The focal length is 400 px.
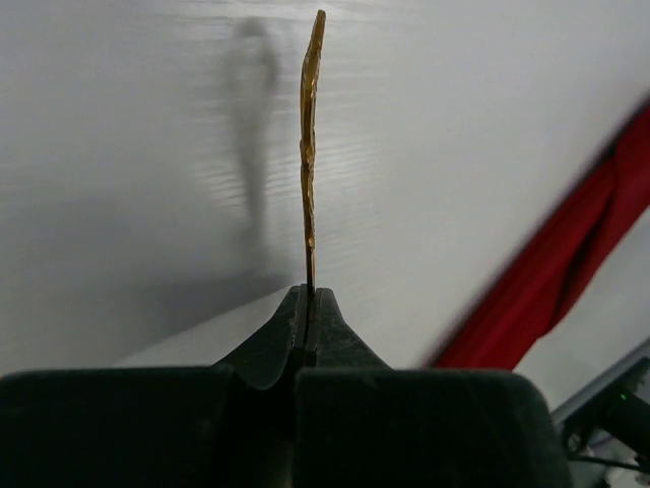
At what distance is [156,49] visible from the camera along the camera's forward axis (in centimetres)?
10.0

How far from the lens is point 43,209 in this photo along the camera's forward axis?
10.2 cm

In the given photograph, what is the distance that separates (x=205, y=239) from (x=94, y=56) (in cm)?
5.8

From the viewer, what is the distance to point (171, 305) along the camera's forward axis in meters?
0.133

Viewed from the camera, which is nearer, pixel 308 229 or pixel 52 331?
pixel 52 331

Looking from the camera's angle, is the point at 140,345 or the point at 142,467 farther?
the point at 140,345

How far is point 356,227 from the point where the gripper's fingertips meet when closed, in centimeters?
3.3

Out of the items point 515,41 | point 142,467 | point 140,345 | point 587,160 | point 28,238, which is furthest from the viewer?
point 587,160

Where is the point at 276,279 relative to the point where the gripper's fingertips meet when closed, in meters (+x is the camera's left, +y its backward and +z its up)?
(0.014, -0.002, 0.005)

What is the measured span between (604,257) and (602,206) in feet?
0.162

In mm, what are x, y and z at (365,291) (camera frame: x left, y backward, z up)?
(-17, -181, -19)

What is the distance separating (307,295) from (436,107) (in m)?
0.090

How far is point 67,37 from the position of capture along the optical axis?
9.0 centimetres

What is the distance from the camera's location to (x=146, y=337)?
0.133 metres

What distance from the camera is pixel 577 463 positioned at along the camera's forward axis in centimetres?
51.9

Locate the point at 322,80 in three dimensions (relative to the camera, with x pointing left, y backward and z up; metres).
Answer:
(0.002, -0.127, 0.054)

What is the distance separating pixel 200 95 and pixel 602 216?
9.73 inches

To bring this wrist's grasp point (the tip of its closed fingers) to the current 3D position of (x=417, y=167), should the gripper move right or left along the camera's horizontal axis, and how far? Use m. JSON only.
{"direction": "right", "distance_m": 0.043}

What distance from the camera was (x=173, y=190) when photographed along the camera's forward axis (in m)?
0.117

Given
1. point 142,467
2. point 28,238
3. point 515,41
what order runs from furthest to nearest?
1. point 515,41
2. point 28,238
3. point 142,467

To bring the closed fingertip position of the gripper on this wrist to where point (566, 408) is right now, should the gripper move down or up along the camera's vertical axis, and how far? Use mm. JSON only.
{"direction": "down", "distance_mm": 165}

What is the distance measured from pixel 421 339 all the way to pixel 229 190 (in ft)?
0.482

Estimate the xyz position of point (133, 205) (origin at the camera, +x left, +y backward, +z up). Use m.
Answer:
(0.056, -0.113, 0.013)

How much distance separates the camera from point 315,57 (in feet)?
0.372

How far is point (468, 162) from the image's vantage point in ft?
0.593

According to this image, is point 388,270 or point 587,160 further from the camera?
point 587,160

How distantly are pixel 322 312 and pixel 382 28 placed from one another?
9.4 cm
